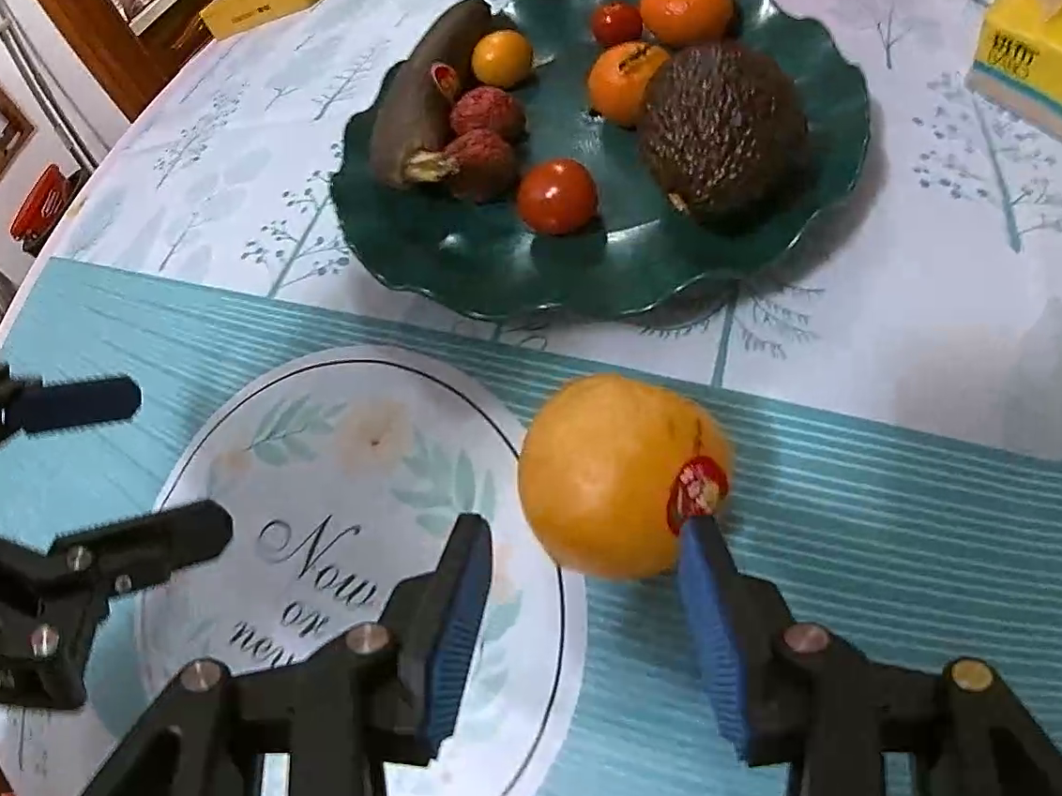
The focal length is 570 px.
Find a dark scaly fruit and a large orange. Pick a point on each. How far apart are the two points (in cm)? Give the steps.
Dark scaly fruit: pixel (724, 122), depth ≈ 16.2 cm
Large orange: pixel (620, 460), depth ≈ 12.6 cm
Offset across the image ≈ 10.4 cm
Depth offset = 16.2 - 12.6 = 3.6 cm
Total distance = √(offset across the image² + depth offset²) = √(10.4² + 3.6²) = 11.0 cm
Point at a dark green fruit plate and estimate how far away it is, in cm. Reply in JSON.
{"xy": [469, 257], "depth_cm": 21.6}
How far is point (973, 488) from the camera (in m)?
0.147
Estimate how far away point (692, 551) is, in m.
0.108
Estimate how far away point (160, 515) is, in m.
0.116
